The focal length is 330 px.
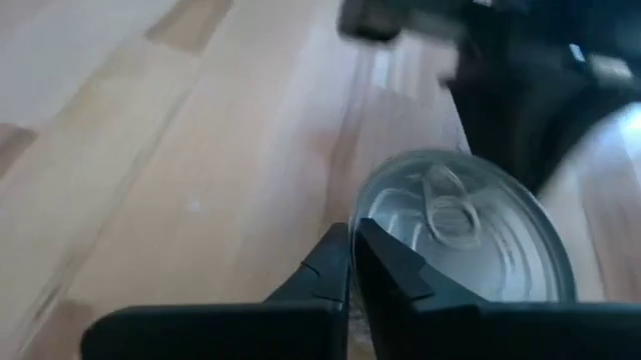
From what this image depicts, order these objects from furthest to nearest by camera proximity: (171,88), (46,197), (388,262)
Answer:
1. (171,88)
2. (46,197)
3. (388,262)

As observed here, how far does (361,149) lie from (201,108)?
63mm

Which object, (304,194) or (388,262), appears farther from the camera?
(304,194)

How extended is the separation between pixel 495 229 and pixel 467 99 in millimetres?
59

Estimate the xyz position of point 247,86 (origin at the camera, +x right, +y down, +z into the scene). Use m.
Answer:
(-0.032, -0.038, 0.131)

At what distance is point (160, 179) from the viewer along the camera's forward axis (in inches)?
4.26

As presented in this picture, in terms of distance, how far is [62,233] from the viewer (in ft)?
0.313

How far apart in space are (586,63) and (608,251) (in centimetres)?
7.9

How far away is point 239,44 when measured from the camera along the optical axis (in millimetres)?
139

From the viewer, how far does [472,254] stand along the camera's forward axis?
0.368 feet

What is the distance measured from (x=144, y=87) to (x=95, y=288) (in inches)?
2.83

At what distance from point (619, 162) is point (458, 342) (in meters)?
0.177

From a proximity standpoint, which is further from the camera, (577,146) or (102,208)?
(577,146)

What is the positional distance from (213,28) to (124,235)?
3.66 inches

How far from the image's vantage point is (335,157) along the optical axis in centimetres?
12.6

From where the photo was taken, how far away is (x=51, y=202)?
9.8cm

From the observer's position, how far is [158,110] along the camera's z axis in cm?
11.8

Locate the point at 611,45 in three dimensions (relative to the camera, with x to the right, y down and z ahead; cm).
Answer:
(9.9, -4.7, 11.2)

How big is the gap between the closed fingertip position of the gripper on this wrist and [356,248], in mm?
17

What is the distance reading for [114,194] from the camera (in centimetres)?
10.3

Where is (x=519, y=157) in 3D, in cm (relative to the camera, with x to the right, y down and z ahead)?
(7.7, -0.9, 12.9)

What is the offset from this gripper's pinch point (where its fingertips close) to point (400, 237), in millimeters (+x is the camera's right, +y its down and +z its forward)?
(15, 1, 2)

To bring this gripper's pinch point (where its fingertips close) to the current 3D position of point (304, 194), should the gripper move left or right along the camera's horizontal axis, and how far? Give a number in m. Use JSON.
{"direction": "left", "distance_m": 0.018}

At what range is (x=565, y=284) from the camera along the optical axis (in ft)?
0.363

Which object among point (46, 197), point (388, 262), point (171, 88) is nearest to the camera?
point (388, 262)

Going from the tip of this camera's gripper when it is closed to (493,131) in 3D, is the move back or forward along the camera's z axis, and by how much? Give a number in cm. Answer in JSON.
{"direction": "forward", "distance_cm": 2.6}
